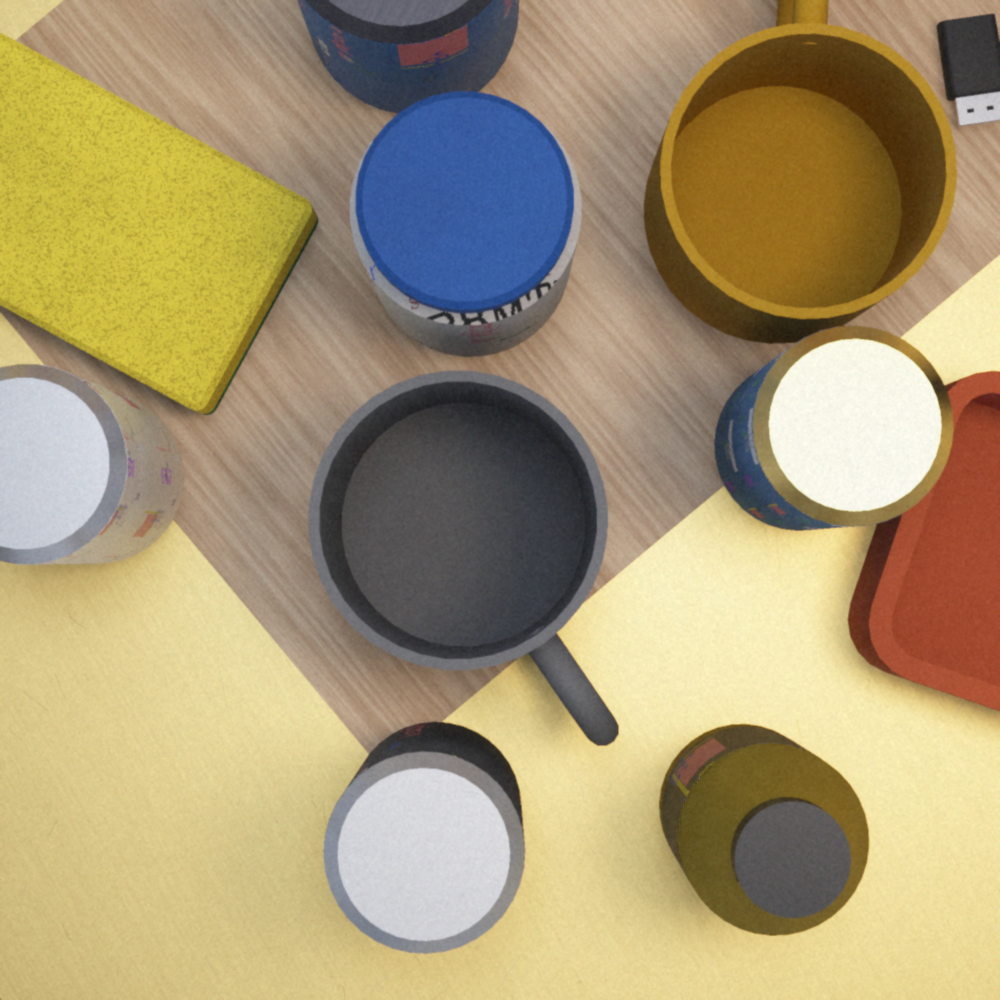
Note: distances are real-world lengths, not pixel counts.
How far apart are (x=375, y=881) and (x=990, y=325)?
27.8 centimetres

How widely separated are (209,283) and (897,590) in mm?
225

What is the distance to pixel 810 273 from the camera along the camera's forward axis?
2.697 feet

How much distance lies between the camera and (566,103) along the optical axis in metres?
0.83

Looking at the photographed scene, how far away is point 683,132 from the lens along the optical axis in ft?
2.70

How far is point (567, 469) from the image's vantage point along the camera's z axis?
32.31 inches

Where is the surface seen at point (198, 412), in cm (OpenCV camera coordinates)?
(-9.3, -2.7, 81.4)

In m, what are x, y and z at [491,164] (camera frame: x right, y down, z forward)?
(-0.002, -0.088, 0.688)

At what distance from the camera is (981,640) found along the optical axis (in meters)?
0.82

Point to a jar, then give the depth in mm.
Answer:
[466, 222], 687 mm

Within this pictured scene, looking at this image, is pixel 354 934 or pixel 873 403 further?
pixel 354 934

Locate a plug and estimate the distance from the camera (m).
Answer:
[971, 67], 0.818 m

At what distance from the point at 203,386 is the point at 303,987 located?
19.0cm

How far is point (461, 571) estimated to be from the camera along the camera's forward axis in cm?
82.0

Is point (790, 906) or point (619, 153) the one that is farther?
point (619, 153)

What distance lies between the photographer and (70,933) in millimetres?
822

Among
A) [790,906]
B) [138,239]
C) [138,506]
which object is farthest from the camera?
[138,239]

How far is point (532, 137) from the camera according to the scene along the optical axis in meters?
0.69

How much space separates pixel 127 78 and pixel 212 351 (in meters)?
0.10
